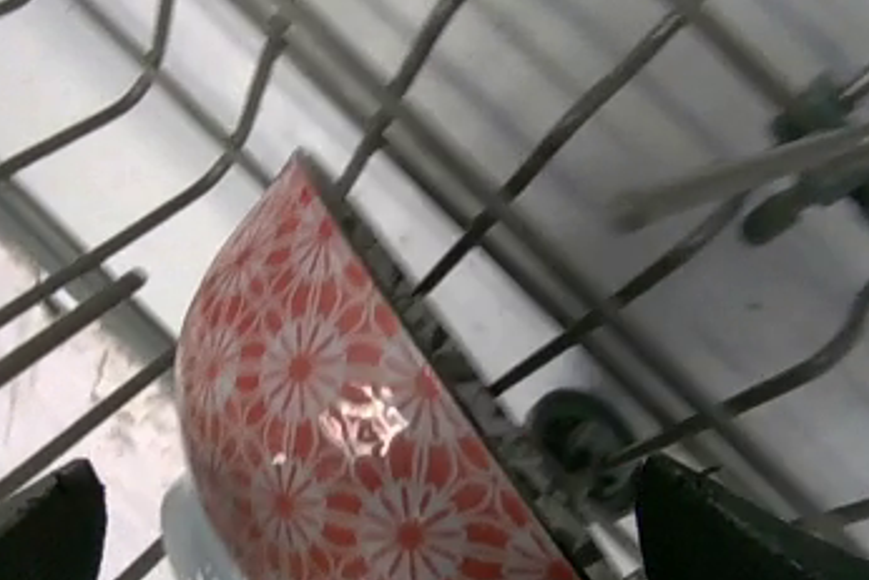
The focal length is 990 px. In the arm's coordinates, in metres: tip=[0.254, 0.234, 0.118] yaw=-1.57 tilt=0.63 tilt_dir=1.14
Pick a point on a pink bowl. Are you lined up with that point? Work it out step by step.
Pink bowl: pixel (388, 495)
Where the gripper would land if it went straight down: (372, 451)
Offset right in the image ~ 0.015 m
Offset up in the image ~ 0.015 m, ignoring height (the point only appears below the landing spot because of the viewpoint)
Image right, in the arm's axes = (cos(yaw), sin(yaw)) = (cos(-1.57), sin(-1.57)) = (0.001, -1.000)
Image up, in the arm's axes = (-sin(yaw), cos(yaw)) = (1.000, 0.001)
Move = offset right * image right + offset up * image up = 0.015 * (0.001, -1.000) + 0.015 * (1.000, 0.001) = (0.015, -0.015) m
Target = tip + move = (0.254, 0.234) + (0.015, -0.015) = (0.269, 0.219) m
Length of the move = sqrt(0.015**2 + (-0.015)**2) = 0.021 m
Lined up (within 0.02 m)? 0.021 >= 0.02, so no
